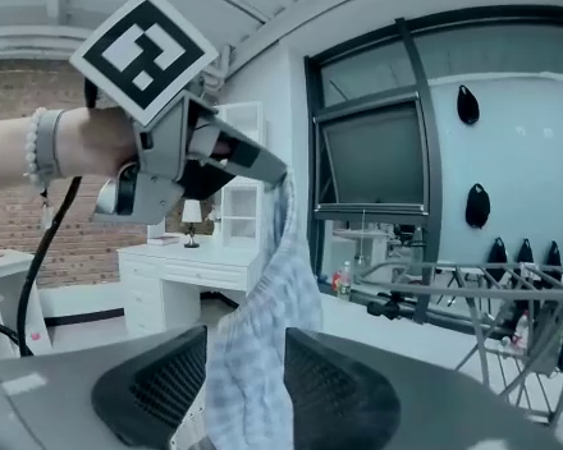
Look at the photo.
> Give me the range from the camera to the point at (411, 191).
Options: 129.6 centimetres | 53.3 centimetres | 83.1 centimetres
129.6 centimetres
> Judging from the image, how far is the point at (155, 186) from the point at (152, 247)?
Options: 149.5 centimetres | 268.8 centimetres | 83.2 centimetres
149.5 centimetres
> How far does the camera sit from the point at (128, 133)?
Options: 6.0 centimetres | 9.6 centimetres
9.6 centimetres
